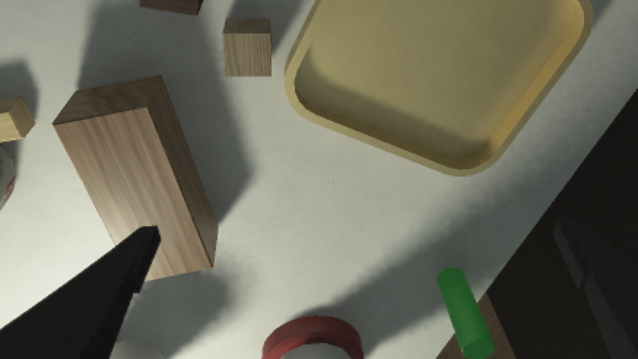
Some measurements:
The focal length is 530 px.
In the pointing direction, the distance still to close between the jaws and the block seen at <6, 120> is 6.6 in.
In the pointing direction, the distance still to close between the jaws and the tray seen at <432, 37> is 8.6 in.
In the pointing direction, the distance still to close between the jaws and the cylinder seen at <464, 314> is 6.6 in.
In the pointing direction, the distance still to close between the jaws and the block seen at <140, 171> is 6.0 in.
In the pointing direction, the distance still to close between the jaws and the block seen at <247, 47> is 7.1 in.
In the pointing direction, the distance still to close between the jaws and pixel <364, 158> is 8.4 in.
